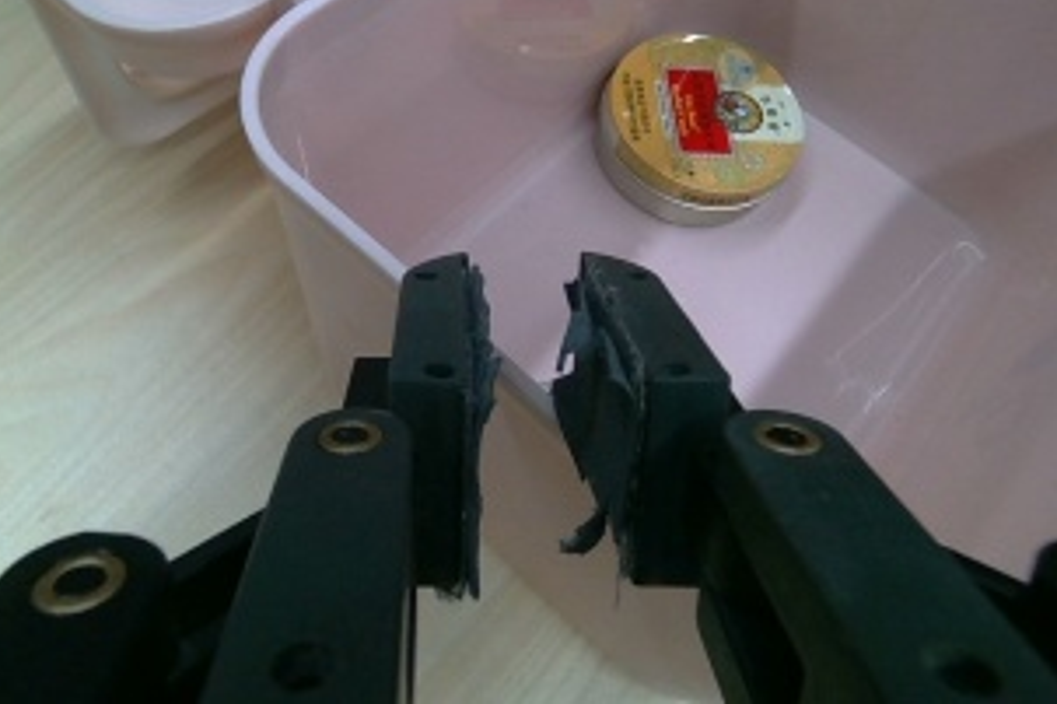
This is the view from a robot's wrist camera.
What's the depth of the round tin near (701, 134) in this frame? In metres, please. I'd estimate 0.260 m.
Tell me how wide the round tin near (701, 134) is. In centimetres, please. 7.1 cm or so.
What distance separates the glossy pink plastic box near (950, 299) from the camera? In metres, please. The camera is 0.266 m from the glossy pink plastic box near (950, 299).
